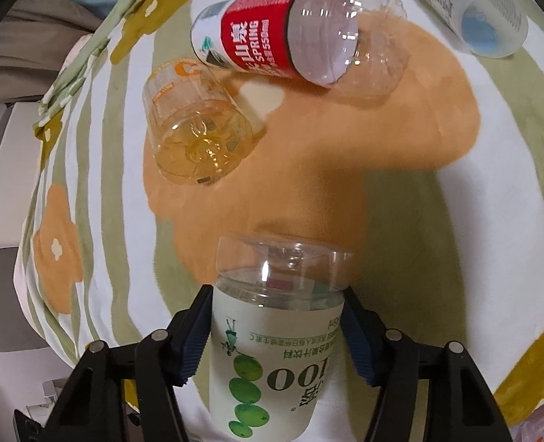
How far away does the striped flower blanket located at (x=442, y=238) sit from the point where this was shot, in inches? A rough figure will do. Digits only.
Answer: 4
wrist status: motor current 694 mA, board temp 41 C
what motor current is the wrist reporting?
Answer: 694 mA
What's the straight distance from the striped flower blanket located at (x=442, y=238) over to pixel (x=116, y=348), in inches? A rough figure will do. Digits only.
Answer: 6
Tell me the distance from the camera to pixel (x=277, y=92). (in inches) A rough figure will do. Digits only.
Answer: 5
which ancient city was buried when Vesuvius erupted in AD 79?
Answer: Pompeii
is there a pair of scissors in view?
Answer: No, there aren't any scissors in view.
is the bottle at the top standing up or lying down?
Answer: lying on its side
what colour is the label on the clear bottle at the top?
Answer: red with white lettering
